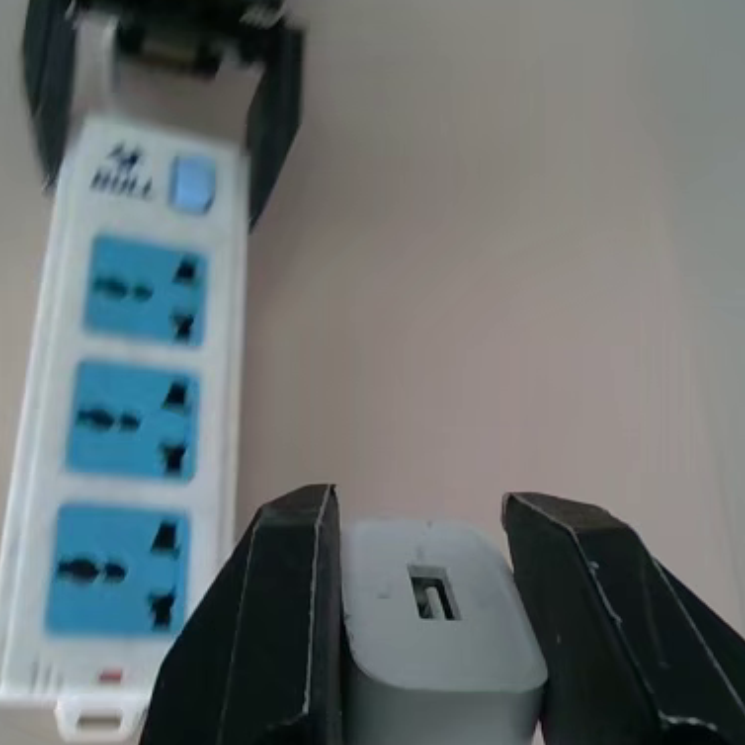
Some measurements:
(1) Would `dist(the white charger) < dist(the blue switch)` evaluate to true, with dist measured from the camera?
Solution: yes
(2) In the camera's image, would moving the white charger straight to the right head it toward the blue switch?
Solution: no
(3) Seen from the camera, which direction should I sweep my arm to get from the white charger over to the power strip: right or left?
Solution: left
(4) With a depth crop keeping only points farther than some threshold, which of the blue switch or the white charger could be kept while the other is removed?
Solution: the blue switch
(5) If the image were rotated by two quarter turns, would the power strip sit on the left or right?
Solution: right
